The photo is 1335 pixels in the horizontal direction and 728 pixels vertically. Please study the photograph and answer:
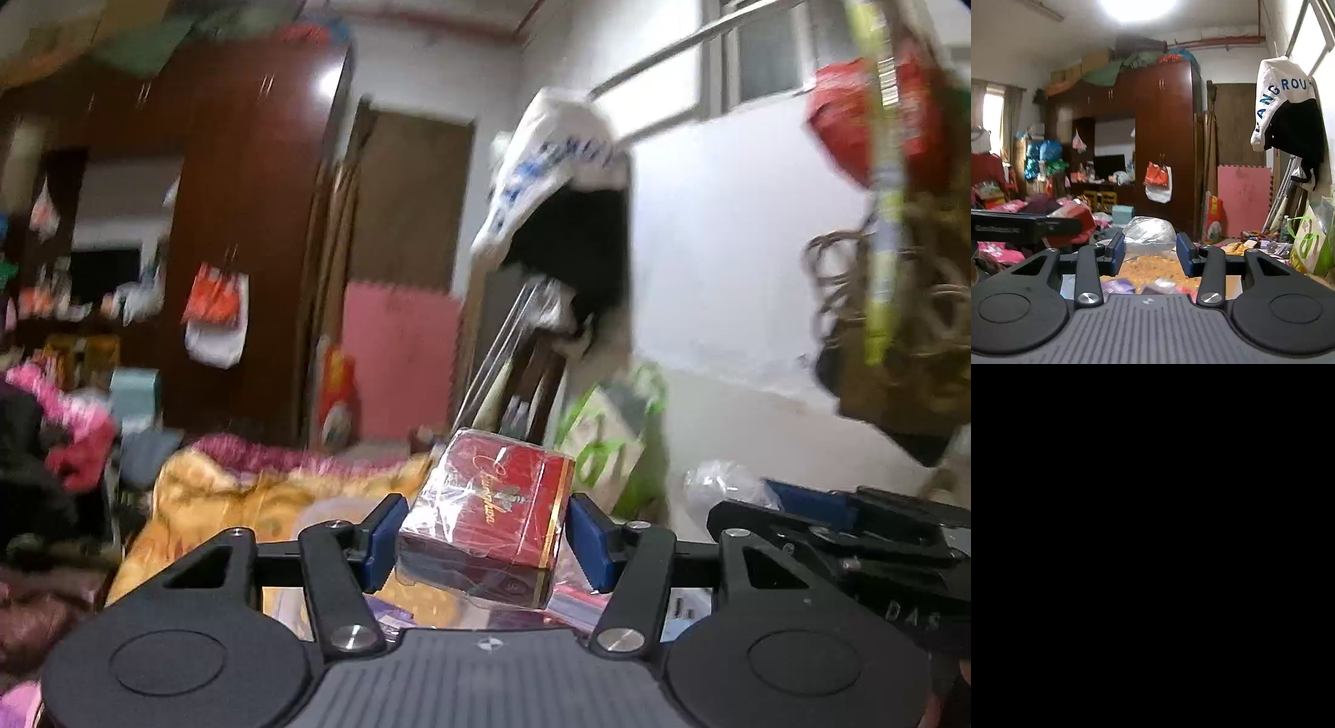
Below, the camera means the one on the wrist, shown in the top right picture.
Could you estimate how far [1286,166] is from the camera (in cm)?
221.6

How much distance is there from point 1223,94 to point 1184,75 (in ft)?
2.228

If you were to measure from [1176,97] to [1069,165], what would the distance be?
6.347 ft

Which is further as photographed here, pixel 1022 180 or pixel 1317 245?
pixel 1022 180

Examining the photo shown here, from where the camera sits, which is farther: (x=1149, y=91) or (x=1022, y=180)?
(x=1022, y=180)

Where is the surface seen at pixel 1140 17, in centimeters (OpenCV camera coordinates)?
(-16.7, -233.1, 227.5)

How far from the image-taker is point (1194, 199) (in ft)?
7.785

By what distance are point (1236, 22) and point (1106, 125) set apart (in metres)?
2.689

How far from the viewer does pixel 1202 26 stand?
7.830 ft

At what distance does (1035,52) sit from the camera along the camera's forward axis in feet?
9.269

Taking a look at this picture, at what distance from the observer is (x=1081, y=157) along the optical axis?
3.265 m

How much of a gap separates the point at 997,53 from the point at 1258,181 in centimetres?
478.8

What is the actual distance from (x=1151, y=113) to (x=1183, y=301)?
261.2 centimetres

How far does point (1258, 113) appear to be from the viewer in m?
0.998

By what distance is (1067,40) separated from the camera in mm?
2682

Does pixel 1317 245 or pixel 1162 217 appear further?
pixel 1162 217

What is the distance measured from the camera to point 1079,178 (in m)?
3.116

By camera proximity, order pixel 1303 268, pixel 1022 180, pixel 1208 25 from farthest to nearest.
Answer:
pixel 1022 180 > pixel 1208 25 > pixel 1303 268

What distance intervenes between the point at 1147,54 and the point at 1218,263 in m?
2.941

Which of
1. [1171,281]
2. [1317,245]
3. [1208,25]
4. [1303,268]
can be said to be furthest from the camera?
[1208,25]

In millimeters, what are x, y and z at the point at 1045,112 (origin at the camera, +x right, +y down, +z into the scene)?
(-2014, -1314, 3409)

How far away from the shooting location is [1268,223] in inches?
64.23

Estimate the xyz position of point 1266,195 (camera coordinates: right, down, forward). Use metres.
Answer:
(1.462, 0.172, 2.397)
